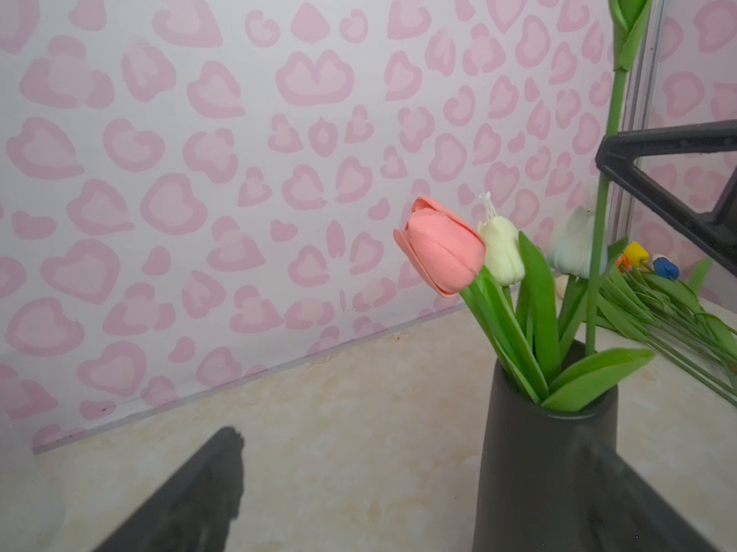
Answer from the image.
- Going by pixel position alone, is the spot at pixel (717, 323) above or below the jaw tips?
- The spot at pixel (717, 323) appears above the jaw tips in the image.
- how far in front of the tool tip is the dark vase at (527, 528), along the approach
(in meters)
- Around 0.074 meters to go.
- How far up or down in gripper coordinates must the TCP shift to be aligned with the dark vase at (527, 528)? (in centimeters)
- It's 17.5 centimeters down in the gripper's frame.
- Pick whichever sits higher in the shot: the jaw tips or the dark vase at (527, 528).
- In the shot, the jaw tips appear higher than the dark vase at (527, 528).
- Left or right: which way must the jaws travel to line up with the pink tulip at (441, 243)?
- The answer is right.
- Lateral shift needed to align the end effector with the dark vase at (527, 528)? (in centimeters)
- From here, 7.9 centimeters to the right.
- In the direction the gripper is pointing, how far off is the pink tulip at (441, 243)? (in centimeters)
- 10.1 centimeters along the approach axis.
